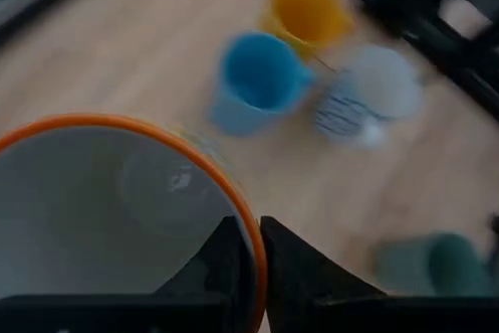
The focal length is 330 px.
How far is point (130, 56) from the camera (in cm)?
43.1
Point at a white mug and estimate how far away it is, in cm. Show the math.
Location: (372, 97)
Edge pixels: (340, 71), (389, 122)
Apparent span = √((389 − 340)² + (122 − 71)²) = 71 px
Actual span ≈ 7.3 cm
Distance from the camera = focal length × actual span / apparent span = 330 × 7.3 / 71 = 33.9 cm
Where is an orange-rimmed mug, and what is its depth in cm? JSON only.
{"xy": [66, 213], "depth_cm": 10.8}
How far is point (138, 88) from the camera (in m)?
0.42
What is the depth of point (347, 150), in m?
0.49
